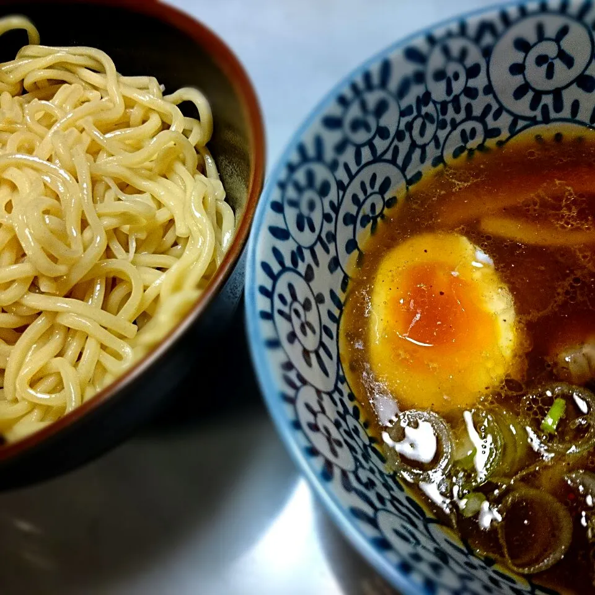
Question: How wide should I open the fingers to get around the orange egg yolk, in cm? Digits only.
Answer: 2.9

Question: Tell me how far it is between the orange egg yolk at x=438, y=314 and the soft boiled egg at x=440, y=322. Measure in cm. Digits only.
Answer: 0.3

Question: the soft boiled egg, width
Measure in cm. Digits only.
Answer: 4.2

